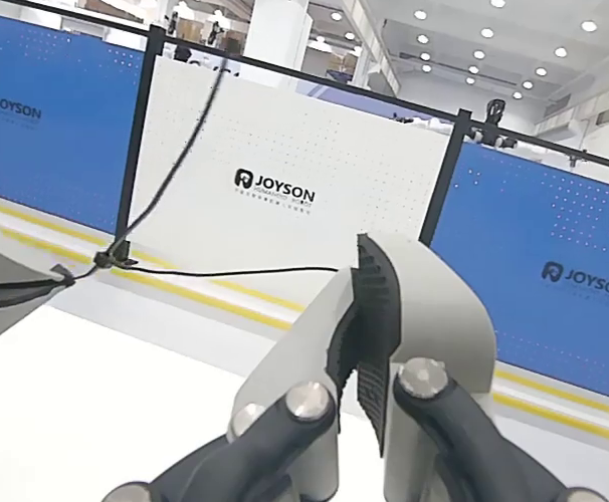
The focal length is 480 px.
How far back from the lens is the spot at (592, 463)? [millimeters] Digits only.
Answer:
1768
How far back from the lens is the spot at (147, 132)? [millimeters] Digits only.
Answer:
2435
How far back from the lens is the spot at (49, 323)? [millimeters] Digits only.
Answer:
653
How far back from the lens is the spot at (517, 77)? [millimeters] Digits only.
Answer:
6522
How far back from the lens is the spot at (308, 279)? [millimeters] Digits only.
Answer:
2360
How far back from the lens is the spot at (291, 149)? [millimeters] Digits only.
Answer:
2219
